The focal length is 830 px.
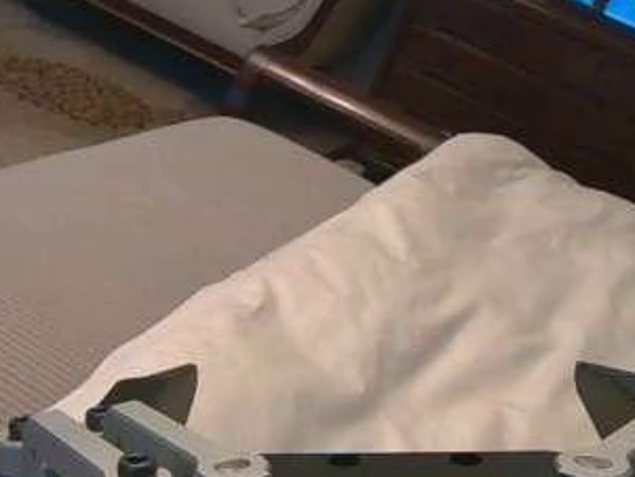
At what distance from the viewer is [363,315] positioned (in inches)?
27.17

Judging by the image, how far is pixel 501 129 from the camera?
122.49 inches

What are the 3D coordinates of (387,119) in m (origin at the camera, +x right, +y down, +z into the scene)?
(0.147, -0.253, 1.742)

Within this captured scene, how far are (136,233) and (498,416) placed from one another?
1.942 feet

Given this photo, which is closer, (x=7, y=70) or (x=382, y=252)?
(x=382, y=252)

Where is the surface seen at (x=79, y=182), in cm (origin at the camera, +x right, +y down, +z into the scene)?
(-33.6, -8.1, 118.2)

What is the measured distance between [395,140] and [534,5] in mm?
1593

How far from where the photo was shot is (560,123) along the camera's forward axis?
303.1cm

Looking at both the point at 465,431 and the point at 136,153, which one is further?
the point at 136,153

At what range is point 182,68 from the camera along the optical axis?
142.58 inches

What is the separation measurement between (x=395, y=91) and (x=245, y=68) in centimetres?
148.7

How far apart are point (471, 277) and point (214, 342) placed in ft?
1.37

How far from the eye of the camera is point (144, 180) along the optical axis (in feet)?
4.18

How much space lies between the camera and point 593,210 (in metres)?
1.43

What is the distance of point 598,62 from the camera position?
9.644ft

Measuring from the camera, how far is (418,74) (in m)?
3.17

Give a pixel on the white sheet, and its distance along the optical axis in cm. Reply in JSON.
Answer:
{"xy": [509, 288], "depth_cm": 92.7}

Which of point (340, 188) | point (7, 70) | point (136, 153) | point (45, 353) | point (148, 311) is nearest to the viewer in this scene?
point (45, 353)
